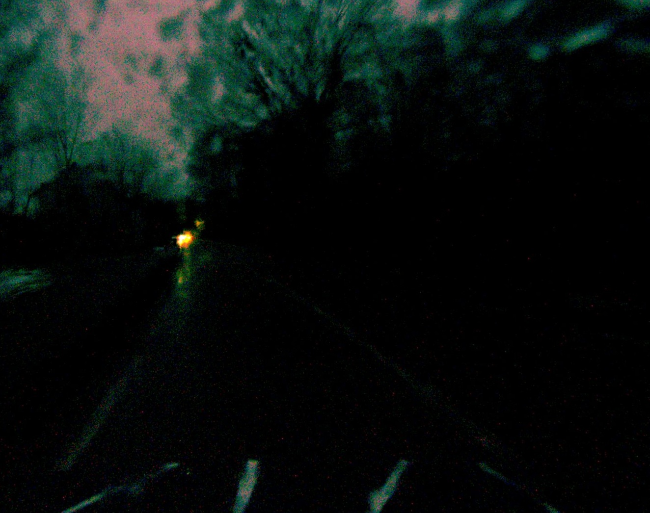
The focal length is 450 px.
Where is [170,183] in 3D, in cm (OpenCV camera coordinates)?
(-1837, -754, 4291)

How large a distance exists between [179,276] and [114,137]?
103 feet

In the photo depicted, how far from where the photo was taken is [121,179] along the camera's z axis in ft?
138

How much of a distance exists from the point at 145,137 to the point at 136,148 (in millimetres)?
1909

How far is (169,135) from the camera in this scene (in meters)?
25.9

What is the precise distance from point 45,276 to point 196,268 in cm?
669

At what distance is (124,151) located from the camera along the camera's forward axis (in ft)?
130

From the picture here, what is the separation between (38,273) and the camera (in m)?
14.9

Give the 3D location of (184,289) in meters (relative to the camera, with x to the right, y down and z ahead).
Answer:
(-4.95, 0.99, 12.71)

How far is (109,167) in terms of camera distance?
1596 inches

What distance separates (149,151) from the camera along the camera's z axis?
37.9 meters

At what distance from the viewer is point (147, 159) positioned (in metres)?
41.8

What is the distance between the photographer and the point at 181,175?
143ft

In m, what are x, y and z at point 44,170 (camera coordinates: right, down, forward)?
(-29.54, -8.35, 38.19)

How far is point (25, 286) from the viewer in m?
12.7
